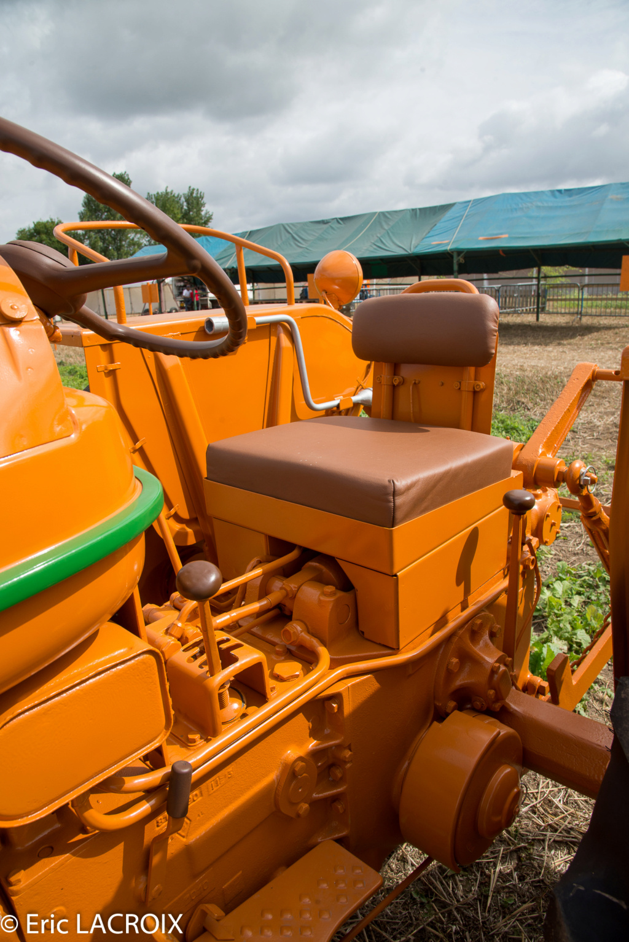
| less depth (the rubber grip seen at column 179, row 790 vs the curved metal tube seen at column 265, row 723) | rubber grip |
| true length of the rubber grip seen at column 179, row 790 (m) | 0.07 |
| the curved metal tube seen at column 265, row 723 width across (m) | 0.03 |
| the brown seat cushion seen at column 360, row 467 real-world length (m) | 0.51 |
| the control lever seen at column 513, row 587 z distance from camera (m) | 1.36 |
